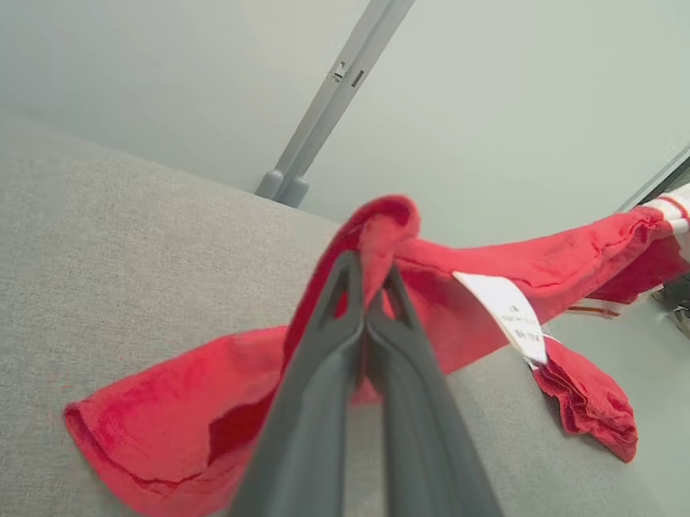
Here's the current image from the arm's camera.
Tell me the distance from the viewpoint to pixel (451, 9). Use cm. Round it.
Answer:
about 71 centimeters
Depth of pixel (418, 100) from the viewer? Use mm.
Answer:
about 821 millimeters
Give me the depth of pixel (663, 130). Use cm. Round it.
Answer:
about 103 centimeters
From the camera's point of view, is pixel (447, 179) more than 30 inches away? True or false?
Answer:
true
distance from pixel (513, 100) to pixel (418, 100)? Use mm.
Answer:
about 212 millimeters
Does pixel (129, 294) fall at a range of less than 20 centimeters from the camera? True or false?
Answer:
false
